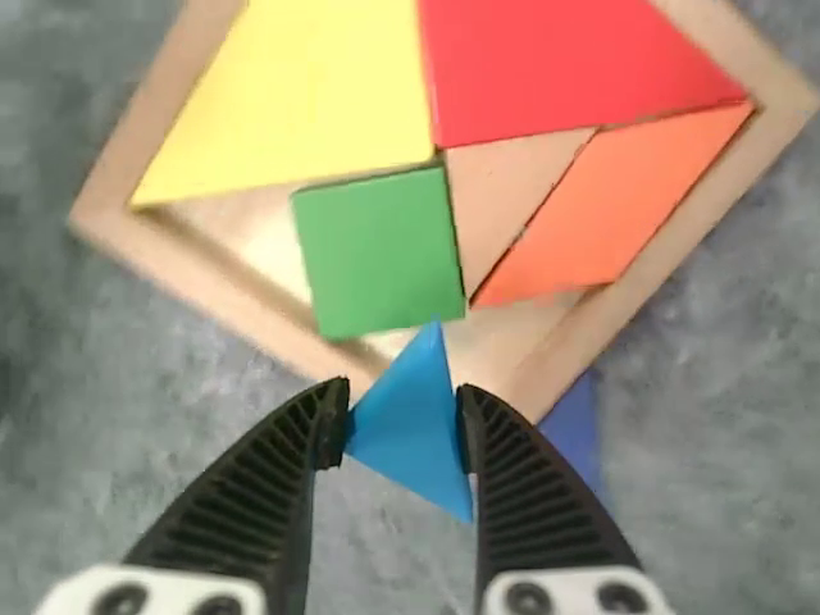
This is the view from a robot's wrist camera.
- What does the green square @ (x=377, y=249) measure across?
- 0.036 m
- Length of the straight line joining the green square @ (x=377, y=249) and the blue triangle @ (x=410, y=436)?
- 0.045 m
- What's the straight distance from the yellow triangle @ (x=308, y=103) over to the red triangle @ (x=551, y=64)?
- 0.053 m
